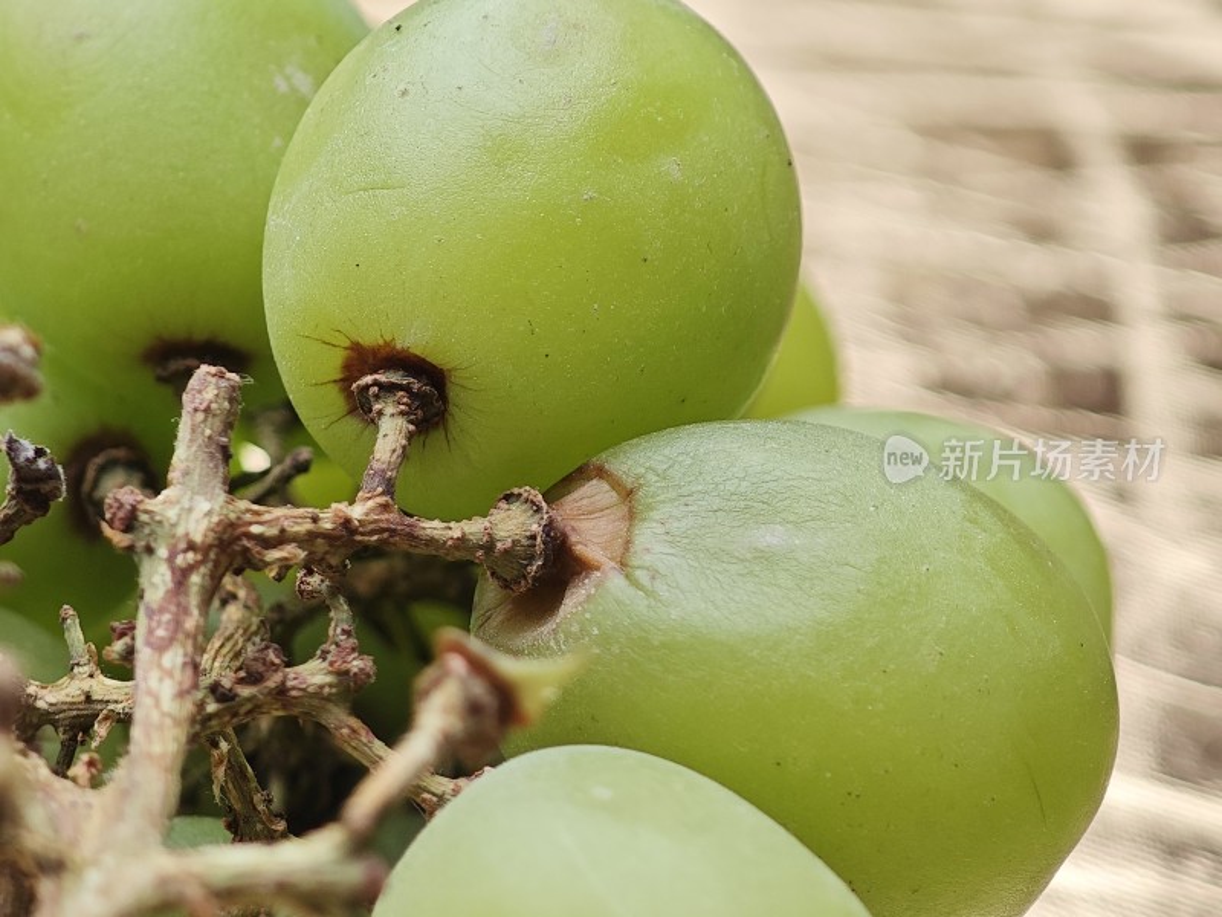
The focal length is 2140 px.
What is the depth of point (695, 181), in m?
0.08
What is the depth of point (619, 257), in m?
0.08
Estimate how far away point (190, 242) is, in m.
0.09
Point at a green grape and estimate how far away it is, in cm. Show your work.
Location: (1001, 486)
Opposite edges: (811, 410), (1111, 575)
Size in pixels = √((1111 − 811)² + (575 − 410)²) = 342 px
Real size ≈ 1.5 cm
Depth = focal length × real size ÷ size in pixels = 2140 × 1.5 ÷ 342 = 9.4 cm
